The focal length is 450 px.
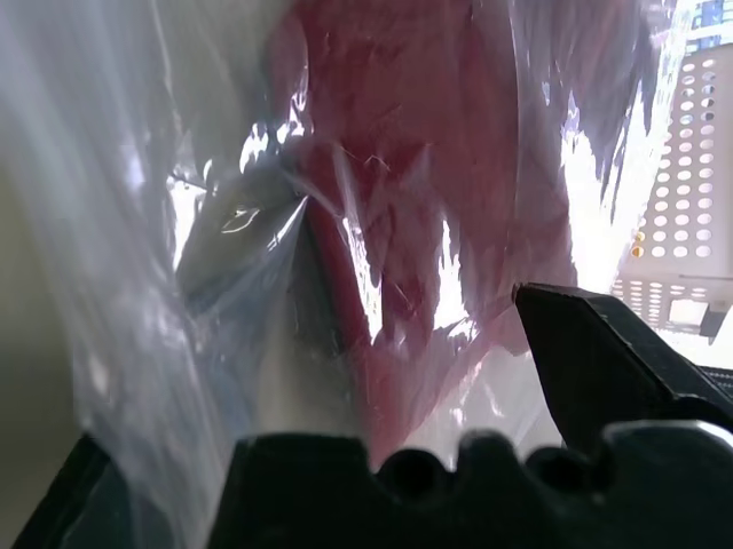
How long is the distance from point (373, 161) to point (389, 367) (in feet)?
0.18

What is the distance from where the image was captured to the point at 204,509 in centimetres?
8.4

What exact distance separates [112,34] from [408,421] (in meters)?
0.12

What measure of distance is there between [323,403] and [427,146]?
7.2 centimetres

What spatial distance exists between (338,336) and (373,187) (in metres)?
0.04

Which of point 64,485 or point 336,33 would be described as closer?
point 64,485

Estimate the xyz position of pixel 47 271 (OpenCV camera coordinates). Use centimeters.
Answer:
(-5.3, 0.0, 7.6)

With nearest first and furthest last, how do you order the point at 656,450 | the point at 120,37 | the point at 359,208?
the point at 656,450, the point at 120,37, the point at 359,208

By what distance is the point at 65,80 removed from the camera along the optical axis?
74 mm

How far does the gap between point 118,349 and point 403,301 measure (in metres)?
0.07

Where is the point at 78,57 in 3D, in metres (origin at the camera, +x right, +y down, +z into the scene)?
(-0.047, -0.036, 0.074)

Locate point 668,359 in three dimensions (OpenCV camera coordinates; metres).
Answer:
(0.046, 0.013, 0.066)

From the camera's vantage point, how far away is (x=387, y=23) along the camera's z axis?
10.5cm

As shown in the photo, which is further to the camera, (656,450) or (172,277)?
(172,277)

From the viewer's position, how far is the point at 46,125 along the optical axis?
72 millimetres

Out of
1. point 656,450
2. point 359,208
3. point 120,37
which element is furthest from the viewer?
point 359,208

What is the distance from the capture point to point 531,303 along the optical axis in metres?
0.10

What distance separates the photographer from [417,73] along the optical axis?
0.364ft

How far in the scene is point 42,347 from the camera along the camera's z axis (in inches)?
3.01

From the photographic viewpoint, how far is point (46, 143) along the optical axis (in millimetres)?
72

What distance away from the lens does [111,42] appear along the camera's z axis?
0.254 ft

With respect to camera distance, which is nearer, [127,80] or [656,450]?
[656,450]
